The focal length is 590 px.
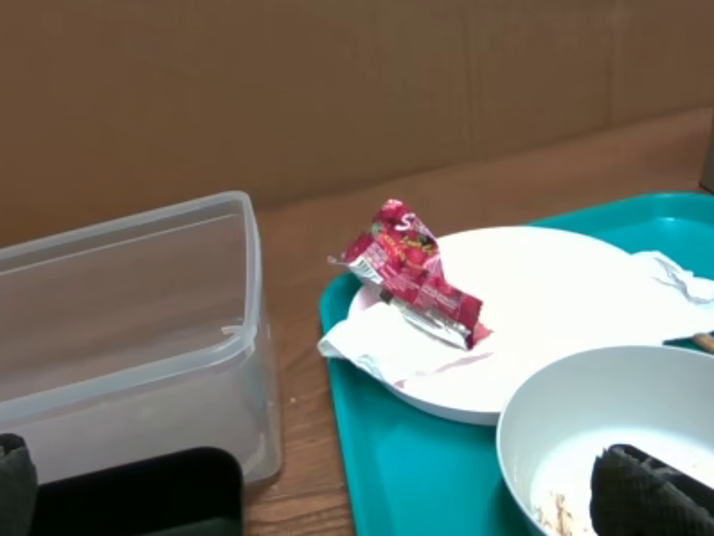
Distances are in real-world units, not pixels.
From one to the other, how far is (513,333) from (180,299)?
9.34 inches

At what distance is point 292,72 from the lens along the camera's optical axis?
1.851 feet

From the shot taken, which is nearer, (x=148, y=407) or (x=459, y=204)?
(x=148, y=407)

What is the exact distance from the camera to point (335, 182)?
62.8cm

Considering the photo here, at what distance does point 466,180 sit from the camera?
0.59 m

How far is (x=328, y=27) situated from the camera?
1.790ft

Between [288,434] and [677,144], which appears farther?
[677,144]

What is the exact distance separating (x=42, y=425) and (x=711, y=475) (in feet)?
0.94

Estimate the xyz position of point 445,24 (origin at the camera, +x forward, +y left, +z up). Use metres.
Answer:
(0.556, -0.082, 0.231)

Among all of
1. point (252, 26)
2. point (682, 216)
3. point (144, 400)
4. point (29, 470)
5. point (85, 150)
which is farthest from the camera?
point (85, 150)

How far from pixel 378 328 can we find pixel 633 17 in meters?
0.44

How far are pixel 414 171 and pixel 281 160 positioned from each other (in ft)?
0.47

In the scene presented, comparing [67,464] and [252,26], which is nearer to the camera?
[67,464]

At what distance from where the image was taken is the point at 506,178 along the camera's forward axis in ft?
1.88

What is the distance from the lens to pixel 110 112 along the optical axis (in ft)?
1.86

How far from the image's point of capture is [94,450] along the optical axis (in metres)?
0.26

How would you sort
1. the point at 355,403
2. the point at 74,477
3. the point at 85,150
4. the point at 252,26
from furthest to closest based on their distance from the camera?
1. the point at 85,150
2. the point at 252,26
3. the point at 355,403
4. the point at 74,477

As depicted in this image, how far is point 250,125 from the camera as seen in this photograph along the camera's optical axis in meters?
0.59

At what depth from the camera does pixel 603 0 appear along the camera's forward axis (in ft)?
1.84

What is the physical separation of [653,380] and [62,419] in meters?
0.26

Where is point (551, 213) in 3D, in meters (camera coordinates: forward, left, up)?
(0.500, -0.161, 0.046)

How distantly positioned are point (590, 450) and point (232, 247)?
0.26 m

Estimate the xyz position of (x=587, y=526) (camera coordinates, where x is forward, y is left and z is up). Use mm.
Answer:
(238, -91, -102)
